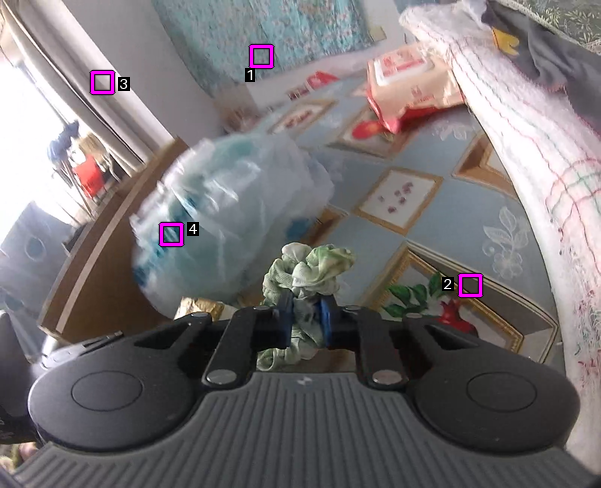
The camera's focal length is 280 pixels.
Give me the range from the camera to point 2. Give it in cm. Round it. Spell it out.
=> sixteen centimetres
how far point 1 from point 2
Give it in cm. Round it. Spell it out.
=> one hundred ninety-seven centimetres
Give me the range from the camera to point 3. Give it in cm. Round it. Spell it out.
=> one hundred twenty-four centimetres
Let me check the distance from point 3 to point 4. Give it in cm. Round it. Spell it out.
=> one hundred seventy-eight centimetres
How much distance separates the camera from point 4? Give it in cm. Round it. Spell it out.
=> twenty-four centimetres
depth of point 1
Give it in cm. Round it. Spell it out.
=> one hundred sixty-four centimetres
